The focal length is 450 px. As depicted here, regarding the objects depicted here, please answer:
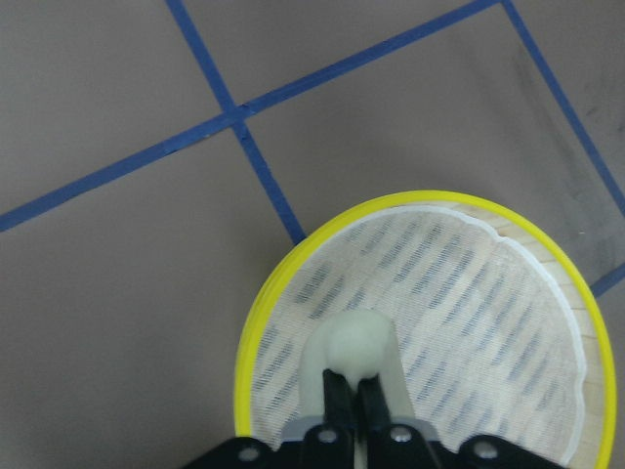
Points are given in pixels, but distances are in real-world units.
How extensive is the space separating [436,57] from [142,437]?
1.080 feet

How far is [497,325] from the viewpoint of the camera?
30.0 cm

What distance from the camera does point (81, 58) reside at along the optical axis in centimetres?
29.2

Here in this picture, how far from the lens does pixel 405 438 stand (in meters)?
0.112

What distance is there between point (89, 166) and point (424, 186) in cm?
22.4

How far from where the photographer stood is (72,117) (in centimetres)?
28.6

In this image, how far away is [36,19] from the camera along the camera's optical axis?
0.289 m

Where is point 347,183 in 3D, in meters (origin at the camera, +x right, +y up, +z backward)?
(0.021, 0.035, -0.315)

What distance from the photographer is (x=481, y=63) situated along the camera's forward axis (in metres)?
0.349

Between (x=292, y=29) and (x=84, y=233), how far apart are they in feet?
0.648

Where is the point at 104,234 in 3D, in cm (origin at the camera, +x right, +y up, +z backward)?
(-13.1, -0.1, -28.0)

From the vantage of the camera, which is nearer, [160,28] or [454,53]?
[160,28]

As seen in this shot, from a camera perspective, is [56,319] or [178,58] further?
[178,58]

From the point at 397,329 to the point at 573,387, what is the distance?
0.129 meters

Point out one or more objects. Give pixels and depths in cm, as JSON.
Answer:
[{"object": "bun", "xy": [354, 344], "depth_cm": 14.9}, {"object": "tray", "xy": [262, 303], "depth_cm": 23.1}]

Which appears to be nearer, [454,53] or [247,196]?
[247,196]

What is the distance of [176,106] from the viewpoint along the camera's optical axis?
0.983 ft

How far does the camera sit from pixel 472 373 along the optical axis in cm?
29.7
